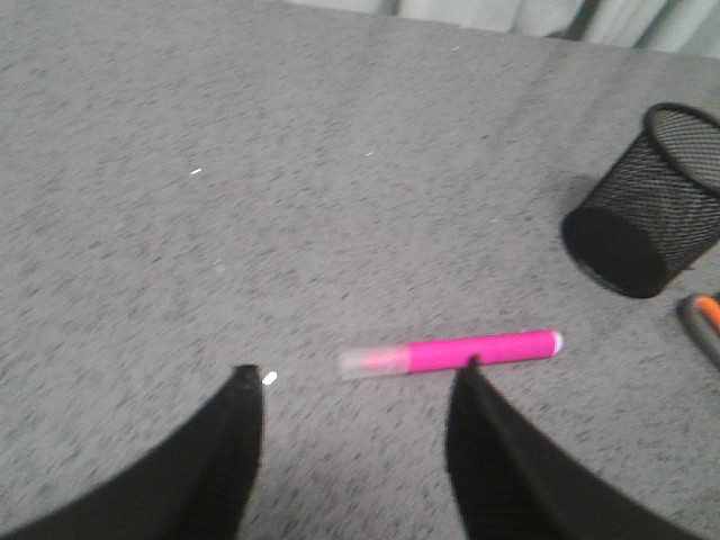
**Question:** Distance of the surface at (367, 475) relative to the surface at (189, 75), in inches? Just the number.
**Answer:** 11.8

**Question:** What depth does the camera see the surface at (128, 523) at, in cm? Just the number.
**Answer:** 6.2

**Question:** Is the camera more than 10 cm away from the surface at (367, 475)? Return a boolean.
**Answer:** true

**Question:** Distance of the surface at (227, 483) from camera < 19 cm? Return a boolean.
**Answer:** true

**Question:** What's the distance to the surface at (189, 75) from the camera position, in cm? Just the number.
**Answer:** 40.2

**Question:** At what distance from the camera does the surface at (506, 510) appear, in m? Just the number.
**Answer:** 0.093

